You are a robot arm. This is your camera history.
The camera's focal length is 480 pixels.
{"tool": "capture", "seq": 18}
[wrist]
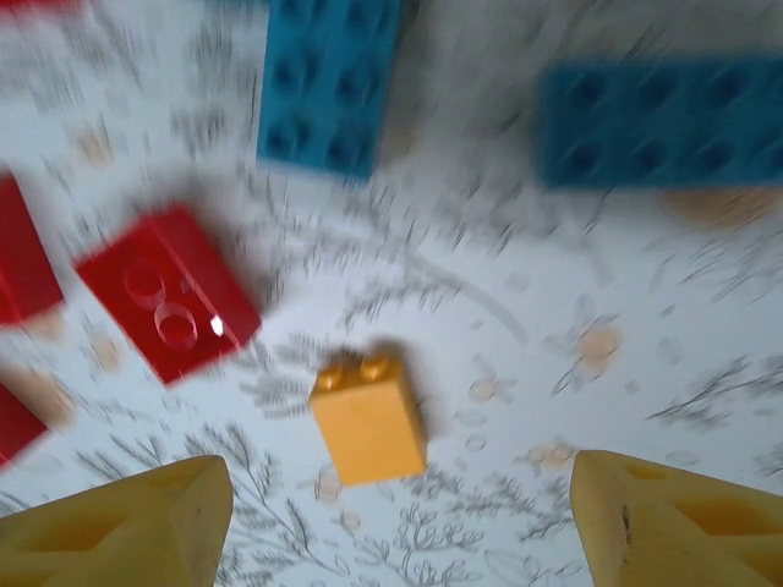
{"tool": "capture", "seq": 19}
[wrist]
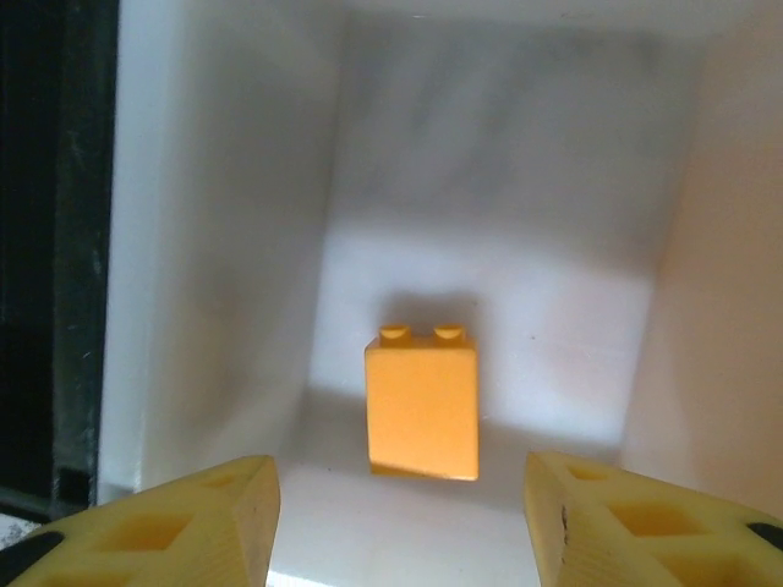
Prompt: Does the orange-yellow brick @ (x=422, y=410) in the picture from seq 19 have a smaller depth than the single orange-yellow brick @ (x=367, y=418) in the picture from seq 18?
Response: Yes.

